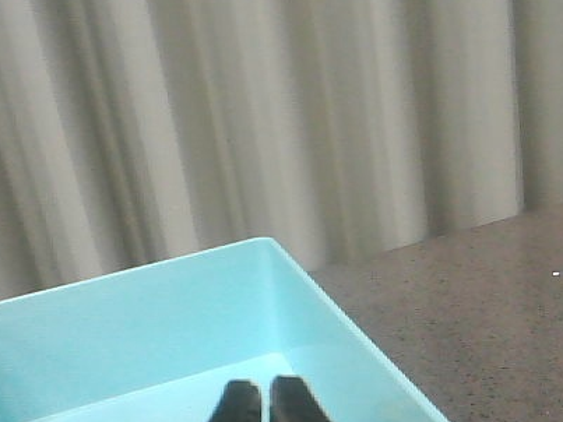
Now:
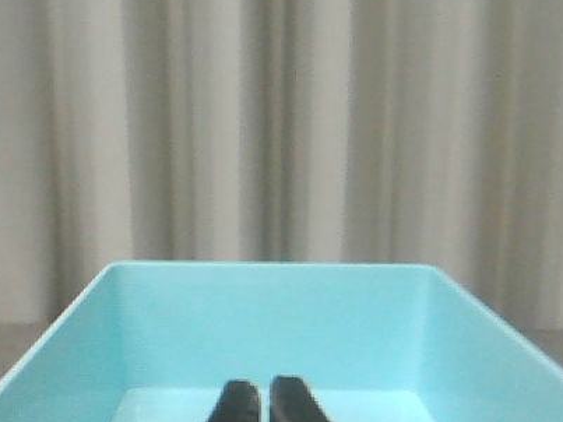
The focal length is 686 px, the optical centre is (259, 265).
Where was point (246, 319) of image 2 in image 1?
[111, 330]
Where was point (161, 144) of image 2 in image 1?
out of view
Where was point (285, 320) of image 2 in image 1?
[148, 321]
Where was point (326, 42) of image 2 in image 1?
[124, 33]
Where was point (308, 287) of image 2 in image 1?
[160, 286]
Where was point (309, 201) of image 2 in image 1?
[151, 188]
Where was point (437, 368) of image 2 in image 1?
[290, 330]
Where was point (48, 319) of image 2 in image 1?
out of view
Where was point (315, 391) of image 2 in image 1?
[192, 376]
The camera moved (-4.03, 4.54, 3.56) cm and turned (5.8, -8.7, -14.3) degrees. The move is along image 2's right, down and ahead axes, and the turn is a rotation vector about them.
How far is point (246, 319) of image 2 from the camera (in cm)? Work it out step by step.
Same point in image 1: (111, 330)
Lens distortion: small
With the camera's turn undone = (111, 330) rotated by (-5.8, 8.7, 14.3) degrees = (195, 373)
Disparity in y = 373 - 319 = 54 px
Pixels from centre = 373 - 265 = 108 px
Depth = (focal length × move down - pixels from centre × move ahead) / disparity = (686 × 4.54 - 108 × 3.56) / 54 = (3114.44 - 384.48) / 54 = 2729.96 / 54 = 50.6 cm
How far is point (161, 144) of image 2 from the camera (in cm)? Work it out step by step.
Same point in image 1: out of view, so can't triangulate
Depth by eye ≈ 69.3 cm
